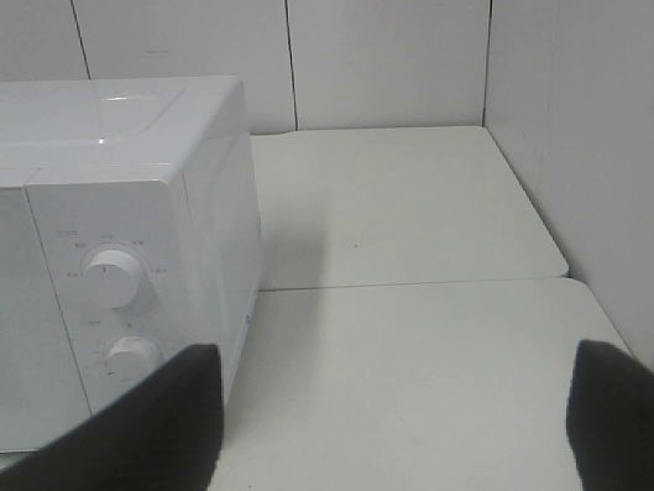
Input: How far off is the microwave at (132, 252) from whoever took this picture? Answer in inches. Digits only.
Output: 16.9
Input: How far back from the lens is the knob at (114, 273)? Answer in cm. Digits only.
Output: 41.8
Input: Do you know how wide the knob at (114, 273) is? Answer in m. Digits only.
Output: 0.037
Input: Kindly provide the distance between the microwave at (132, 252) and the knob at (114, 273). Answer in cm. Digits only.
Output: 1.9
